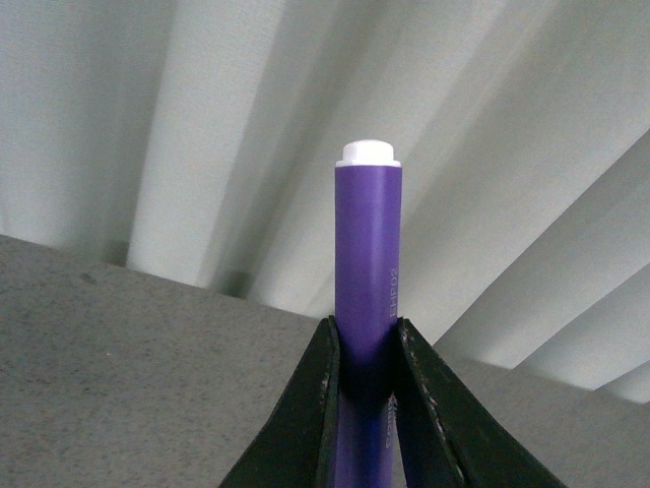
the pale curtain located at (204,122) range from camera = 316 mm
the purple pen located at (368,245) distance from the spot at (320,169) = 295 mm
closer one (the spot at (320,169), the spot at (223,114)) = the spot at (223,114)
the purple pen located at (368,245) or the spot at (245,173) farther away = the spot at (245,173)
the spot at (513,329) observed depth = 524 mm
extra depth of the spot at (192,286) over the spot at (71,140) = 101 mm
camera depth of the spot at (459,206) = 403 mm
